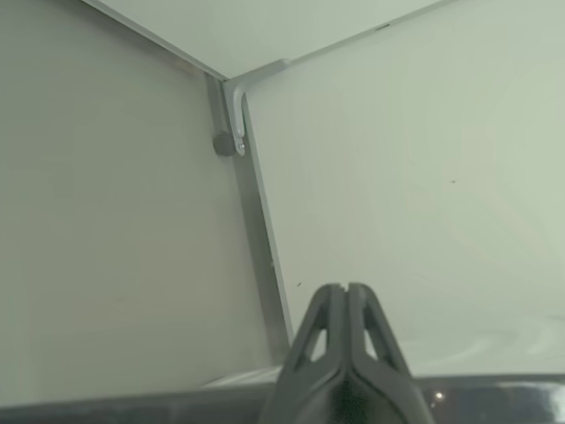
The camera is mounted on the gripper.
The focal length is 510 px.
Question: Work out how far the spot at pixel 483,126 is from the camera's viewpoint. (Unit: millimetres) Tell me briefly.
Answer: Roughly 977 mm.

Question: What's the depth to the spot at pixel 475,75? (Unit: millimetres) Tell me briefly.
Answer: Looks like 989 mm.

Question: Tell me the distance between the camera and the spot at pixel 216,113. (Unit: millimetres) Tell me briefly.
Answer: 1354 mm from the camera.

